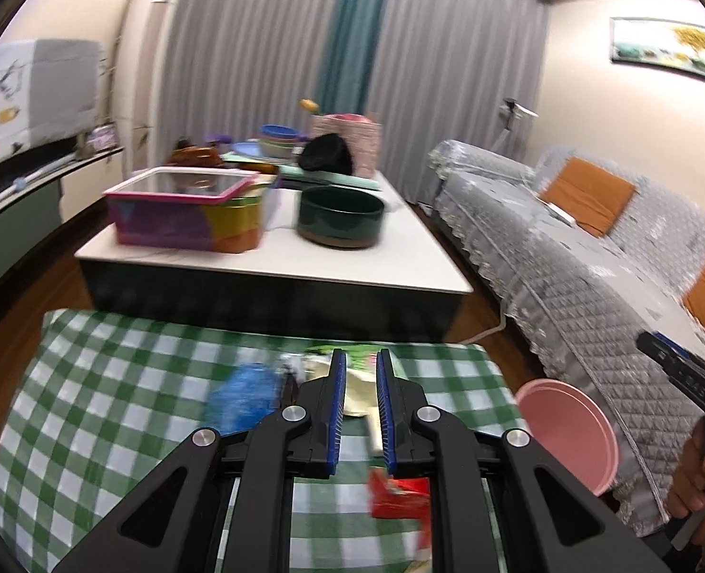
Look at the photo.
Operator: Point to a red wrapper.
Robot: (397, 490)
Operator: Does point (333, 471) lie beyond 50 millimetres of the camera? Return a boolean.
Robot: True
Operator: checking depth order, point (185, 69) or point (115, 208) nearer the camera?
Robot: Point (115, 208)
